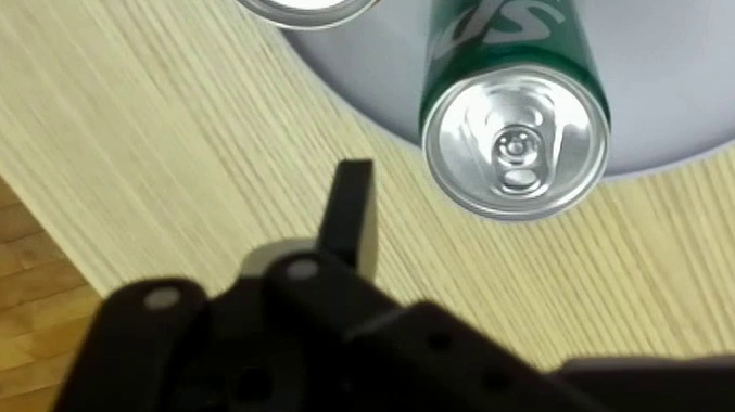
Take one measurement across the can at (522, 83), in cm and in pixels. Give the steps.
Physical span ≈ 5.0 cm
Opposite edges: (425, 83), (599, 83)
Apparent span = 599 − 425 = 174 px
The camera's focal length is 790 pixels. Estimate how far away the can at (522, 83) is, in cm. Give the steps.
Depth = focal length × physical span / apparent span = 790 × 5.0 / 174 = 22.7 cm
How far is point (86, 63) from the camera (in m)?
0.34
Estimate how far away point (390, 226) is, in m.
0.37
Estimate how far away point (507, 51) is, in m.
0.22
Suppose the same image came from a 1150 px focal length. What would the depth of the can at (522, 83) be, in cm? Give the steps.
Depth = focal length × physical span / apparent span = 1150 × 5.0 / 174 = 33.0 cm
